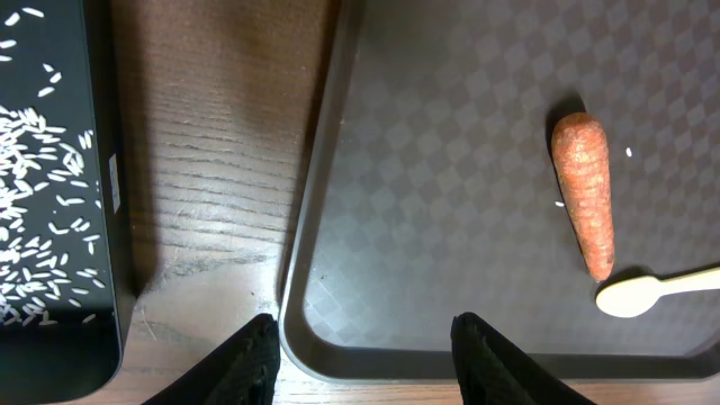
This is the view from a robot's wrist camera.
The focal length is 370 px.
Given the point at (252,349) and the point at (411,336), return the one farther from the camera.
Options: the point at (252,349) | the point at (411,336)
the point at (411,336)
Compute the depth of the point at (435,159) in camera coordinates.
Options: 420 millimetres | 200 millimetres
200 millimetres
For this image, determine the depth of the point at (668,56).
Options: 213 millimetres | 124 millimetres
213 millimetres
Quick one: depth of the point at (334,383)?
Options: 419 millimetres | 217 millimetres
217 millimetres
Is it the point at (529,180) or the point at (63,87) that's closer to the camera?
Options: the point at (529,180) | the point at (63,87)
the point at (63,87)
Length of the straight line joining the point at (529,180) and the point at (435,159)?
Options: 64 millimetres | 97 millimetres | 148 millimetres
64 millimetres
